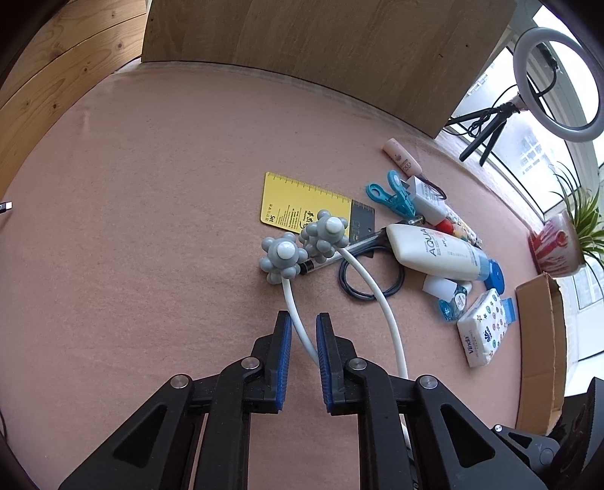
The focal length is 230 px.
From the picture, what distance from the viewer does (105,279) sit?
107mm

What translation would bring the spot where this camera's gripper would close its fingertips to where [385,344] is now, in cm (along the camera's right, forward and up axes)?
(5.9, 2.0, -2.7)

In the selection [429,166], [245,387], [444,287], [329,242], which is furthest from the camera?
[429,166]

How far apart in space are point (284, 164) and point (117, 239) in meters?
0.143

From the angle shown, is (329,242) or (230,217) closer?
(329,242)

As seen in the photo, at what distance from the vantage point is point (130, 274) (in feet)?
0.376

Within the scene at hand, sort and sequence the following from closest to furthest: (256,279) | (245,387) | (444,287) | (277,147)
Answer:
(245,387)
(256,279)
(444,287)
(277,147)

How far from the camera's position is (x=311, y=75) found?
10.79 inches

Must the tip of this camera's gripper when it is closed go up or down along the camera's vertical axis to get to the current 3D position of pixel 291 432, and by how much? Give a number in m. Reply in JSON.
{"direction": "down", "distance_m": 0.068}

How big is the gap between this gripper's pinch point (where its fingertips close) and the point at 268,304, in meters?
0.022

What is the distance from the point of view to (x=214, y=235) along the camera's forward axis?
0.143 metres

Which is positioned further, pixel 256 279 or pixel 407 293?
pixel 407 293

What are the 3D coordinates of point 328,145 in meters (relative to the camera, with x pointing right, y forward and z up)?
(0.027, 0.218, 0.115)

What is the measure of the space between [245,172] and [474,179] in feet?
1.362

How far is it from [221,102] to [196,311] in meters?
0.217

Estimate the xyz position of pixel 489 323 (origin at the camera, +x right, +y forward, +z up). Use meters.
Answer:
(0.174, 0.159, -0.061)

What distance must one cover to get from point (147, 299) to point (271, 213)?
101mm

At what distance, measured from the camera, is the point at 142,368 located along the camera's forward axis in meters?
0.097

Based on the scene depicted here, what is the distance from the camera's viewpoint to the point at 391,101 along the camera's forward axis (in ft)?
0.985

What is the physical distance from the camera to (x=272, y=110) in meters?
0.219

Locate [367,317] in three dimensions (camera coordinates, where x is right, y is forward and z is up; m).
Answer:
(0.045, 0.154, -0.042)

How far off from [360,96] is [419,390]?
0.389m

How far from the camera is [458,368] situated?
163 mm

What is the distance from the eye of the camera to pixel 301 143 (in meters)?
0.206

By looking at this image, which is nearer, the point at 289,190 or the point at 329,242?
the point at 329,242

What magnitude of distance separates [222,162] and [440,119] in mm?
385

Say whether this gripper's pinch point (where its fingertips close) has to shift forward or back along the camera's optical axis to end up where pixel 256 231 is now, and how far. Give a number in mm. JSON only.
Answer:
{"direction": "forward", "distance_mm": 23}
